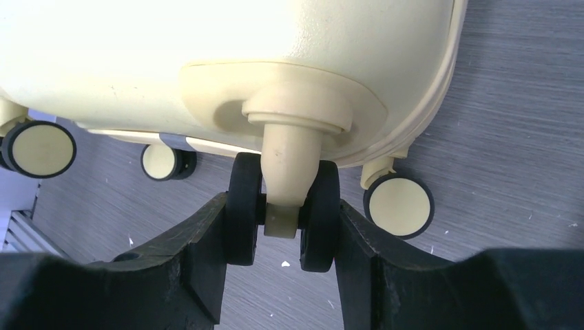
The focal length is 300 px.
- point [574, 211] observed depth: 225 mm
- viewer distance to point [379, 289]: 76 mm
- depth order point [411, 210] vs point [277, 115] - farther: point [411, 210]
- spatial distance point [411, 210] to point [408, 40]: 174 mm
